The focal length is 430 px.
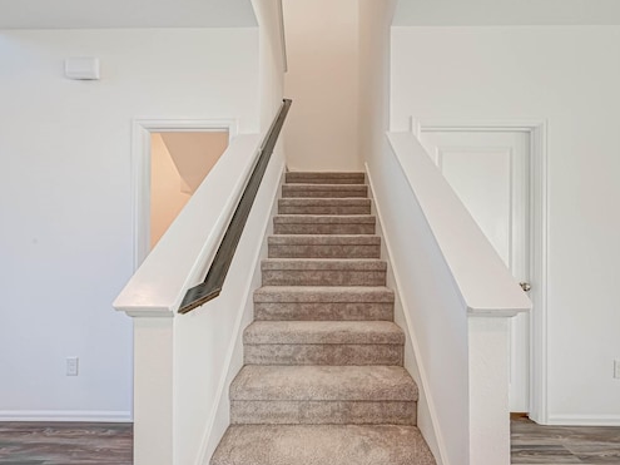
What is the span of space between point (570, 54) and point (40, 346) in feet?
13.0

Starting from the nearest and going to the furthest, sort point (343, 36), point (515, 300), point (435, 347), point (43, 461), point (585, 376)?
point (515, 300) < point (435, 347) < point (43, 461) < point (585, 376) < point (343, 36)

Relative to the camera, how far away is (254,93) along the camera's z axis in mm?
2959

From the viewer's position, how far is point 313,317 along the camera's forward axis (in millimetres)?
2404

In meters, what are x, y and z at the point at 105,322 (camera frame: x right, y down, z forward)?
(-1.36, 0.60, 2.88)

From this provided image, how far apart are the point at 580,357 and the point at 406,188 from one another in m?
1.68

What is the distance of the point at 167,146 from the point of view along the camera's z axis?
16.4 ft

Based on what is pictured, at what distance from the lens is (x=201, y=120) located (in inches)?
116

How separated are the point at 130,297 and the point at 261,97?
2108 mm

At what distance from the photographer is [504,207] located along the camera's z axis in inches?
113

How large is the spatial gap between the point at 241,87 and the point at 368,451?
2355 mm

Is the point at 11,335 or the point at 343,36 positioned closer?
the point at 11,335

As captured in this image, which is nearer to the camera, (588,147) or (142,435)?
(142,435)

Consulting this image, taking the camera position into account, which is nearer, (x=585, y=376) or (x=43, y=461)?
(x=43, y=461)

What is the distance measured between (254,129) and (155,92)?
0.71m

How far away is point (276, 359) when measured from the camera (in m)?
2.16

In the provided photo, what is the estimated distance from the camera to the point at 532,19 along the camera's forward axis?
8.80 feet

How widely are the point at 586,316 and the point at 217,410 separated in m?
2.38

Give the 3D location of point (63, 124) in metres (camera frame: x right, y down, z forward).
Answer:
(-1.65, -0.72, 2.94)

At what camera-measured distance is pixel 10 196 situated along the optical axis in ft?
9.62

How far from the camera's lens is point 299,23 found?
536cm

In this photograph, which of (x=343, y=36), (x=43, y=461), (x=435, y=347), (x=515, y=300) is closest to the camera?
(x=515, y=300)

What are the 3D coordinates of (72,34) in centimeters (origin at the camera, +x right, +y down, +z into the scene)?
(-159, -132, 296)
